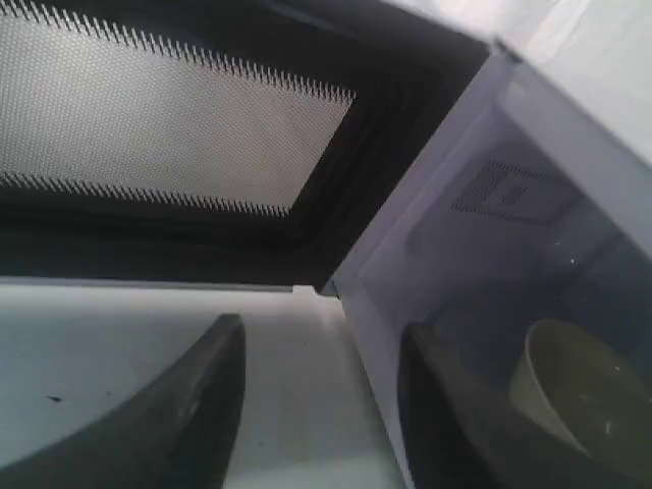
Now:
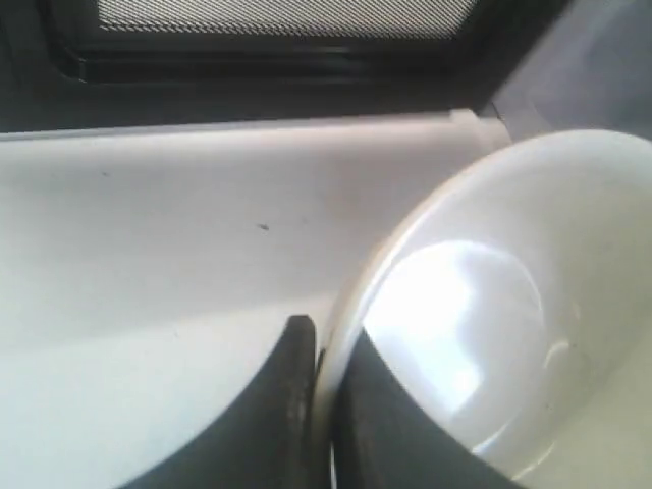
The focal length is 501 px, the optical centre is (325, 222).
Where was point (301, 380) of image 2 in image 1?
on the gripper
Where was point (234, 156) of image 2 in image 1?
[42, 311]
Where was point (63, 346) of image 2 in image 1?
out of view
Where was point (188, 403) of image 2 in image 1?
out of view
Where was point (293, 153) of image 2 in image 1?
[112, 312]
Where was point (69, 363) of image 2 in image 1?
out of view
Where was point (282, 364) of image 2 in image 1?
on the gripper
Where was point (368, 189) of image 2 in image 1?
hidden
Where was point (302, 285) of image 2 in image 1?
hidden
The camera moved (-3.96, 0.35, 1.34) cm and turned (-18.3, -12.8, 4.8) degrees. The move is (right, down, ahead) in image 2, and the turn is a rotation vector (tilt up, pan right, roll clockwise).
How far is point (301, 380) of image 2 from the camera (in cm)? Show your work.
Match in image 1: it moves with the camera, so can't triangulate
Depth ≈ 8.6 cm
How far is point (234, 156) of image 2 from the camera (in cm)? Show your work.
Match in image 1: (42, 311)
Lens distortion: small
With the camera's turn undone = (42, 311) rotated by (18.3, 12.8, -4.8) degrees = (179, 165)
Shift in x = 179 − 234 = -55 px
Pixels from centre = 179 − 325 = -146 px
Depth = (focal length × move right − pixels from centre × move ahead) ÷ shift = (501 × (-3.96) − (-146) × 1.34) ÷ (-55) = (-1983.96 − (-195.64)) ÷ (-55) = -1788.32 ÷ (-55) = 32.5 cm
